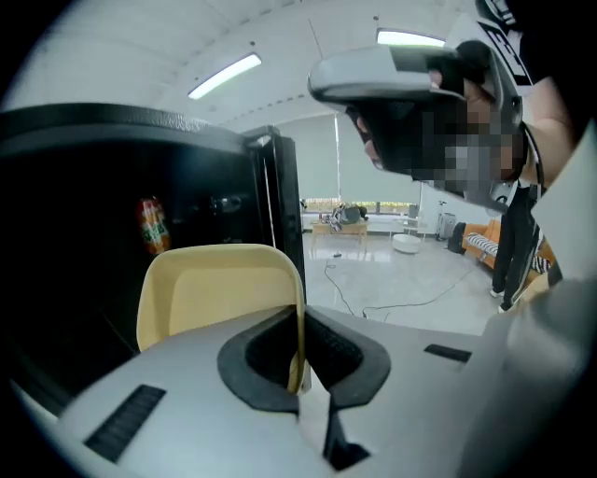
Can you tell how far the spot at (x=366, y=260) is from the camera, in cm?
About 242.3 centimeters from the camera.
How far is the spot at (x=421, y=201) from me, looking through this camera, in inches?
It's about 143.3 inches away.
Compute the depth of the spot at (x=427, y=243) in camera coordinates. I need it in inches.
That's 117.5 inches.
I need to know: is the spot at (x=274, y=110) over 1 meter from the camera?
yep
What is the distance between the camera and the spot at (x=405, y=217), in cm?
Around 396.1 centimeters.
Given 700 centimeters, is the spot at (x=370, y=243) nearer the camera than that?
yep
